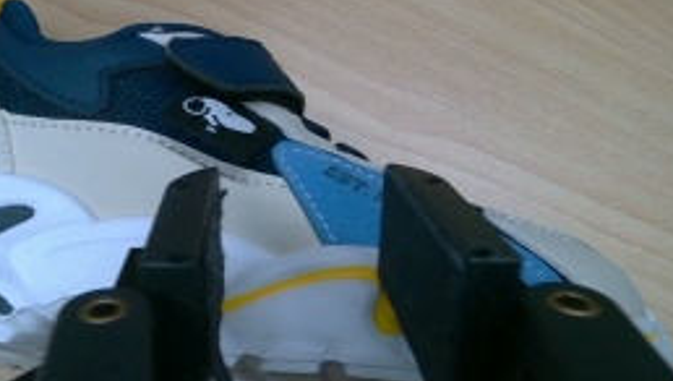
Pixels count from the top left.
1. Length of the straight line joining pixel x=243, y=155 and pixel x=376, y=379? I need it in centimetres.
8.2
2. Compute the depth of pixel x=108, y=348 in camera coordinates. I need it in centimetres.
6.0
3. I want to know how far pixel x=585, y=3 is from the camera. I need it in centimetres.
26.2
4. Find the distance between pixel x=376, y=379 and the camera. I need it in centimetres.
10.3
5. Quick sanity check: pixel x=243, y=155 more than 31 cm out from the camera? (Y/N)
N.
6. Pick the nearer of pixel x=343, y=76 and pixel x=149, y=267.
pixel x=149, y=267
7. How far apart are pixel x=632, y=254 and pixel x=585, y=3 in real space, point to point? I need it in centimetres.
11.1
